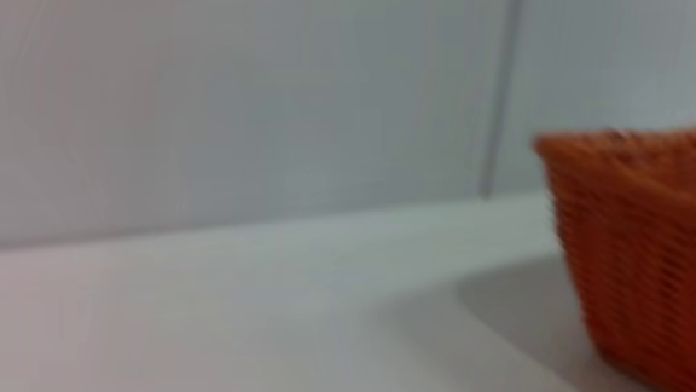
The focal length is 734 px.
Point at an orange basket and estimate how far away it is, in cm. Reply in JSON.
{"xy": [677, 262], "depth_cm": 35.1}
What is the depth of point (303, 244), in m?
0.512
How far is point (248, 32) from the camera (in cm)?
48.3
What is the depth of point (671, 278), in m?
0.356
